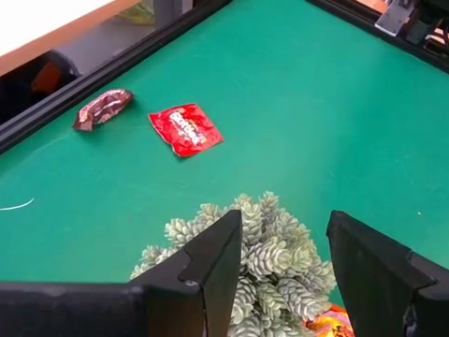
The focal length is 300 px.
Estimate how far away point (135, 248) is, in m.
0.328
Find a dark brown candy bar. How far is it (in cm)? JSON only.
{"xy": [106, 107], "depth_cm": 39.5}
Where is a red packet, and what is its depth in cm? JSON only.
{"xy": [184, 126], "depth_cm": 42.2}
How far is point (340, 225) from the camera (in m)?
0.089
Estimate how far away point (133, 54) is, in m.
0.467
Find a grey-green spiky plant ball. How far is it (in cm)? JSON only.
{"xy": [286, 284], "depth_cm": 21.6}
